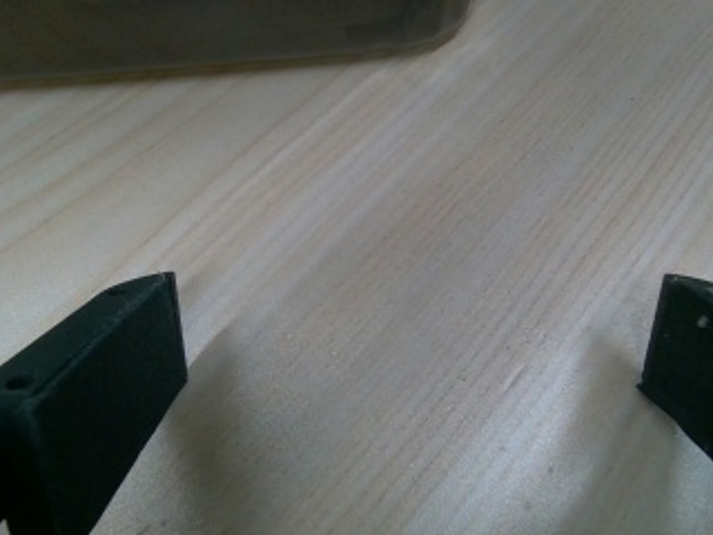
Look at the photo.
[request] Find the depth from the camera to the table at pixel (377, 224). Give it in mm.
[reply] 115 millimetres
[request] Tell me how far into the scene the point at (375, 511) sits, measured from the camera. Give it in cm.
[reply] 8.9 centimetres
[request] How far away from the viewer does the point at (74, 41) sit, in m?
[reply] 0.138 metres
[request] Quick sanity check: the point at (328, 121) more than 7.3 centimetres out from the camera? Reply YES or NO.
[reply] YES
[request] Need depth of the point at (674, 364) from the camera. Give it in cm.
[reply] 7.8 centimetres
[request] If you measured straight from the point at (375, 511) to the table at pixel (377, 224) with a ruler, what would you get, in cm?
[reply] 6.1 centimetres
